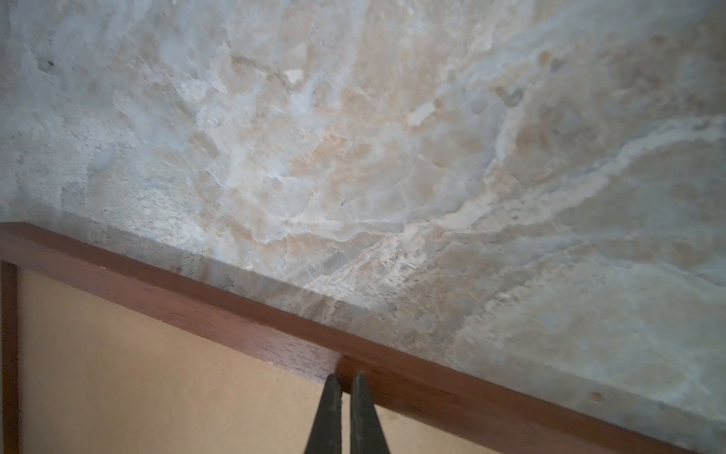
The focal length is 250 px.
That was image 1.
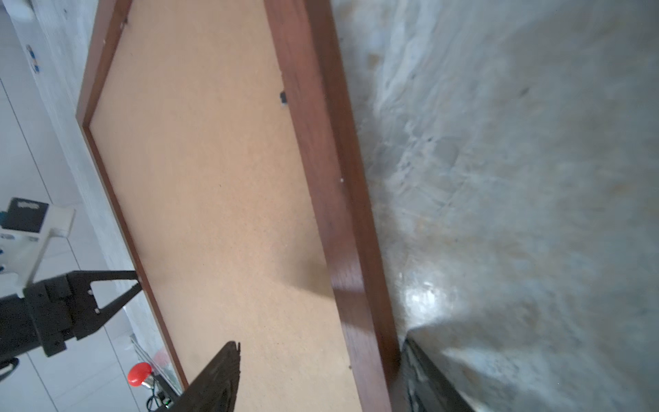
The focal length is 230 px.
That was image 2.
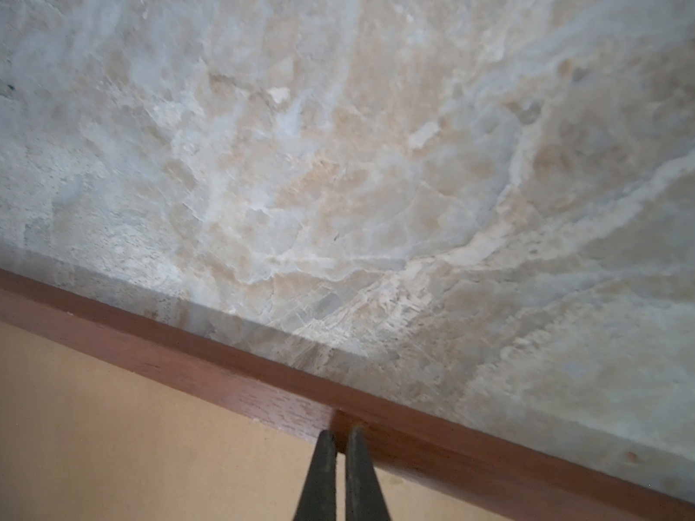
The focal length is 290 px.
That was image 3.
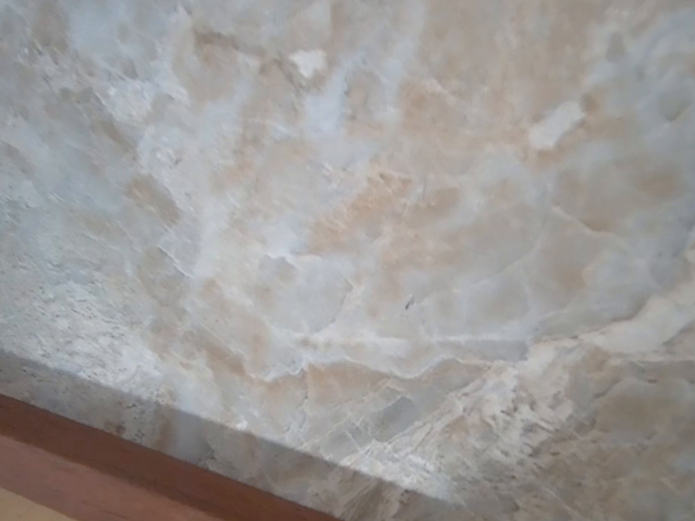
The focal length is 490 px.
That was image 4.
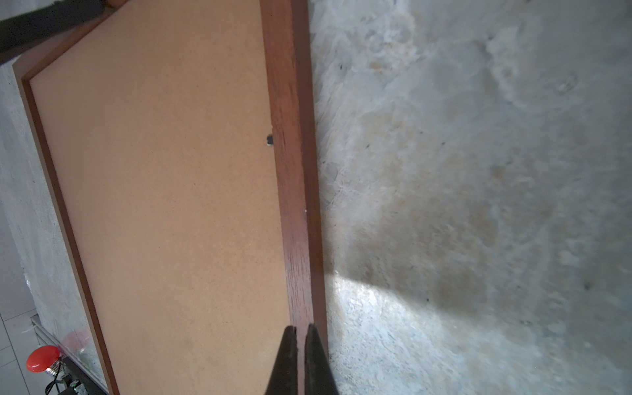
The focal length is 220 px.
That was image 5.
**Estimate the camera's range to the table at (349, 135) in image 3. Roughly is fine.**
10 cm

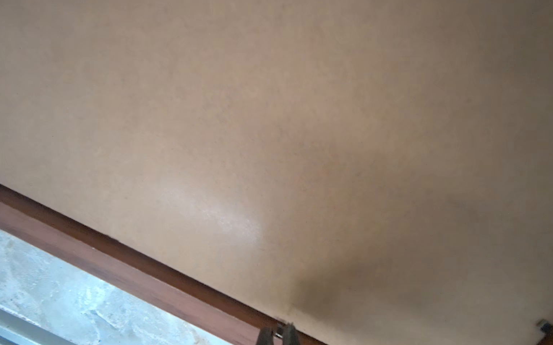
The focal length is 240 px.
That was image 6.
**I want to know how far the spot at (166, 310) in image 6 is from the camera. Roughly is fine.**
12 cm

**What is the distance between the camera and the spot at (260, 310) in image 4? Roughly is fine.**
12 cm

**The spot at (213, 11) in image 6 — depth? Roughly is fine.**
10 cm

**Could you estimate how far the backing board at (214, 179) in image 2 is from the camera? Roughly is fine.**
13 cm

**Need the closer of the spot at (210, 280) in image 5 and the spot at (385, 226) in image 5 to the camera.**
the spot at (385, 226) in image 5

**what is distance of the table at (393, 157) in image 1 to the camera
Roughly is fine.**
10 cm

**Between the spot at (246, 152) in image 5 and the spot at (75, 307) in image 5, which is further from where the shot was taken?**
the spot at (75, 307) in image 5

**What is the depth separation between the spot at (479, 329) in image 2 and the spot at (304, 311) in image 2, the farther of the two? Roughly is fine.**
4 cm

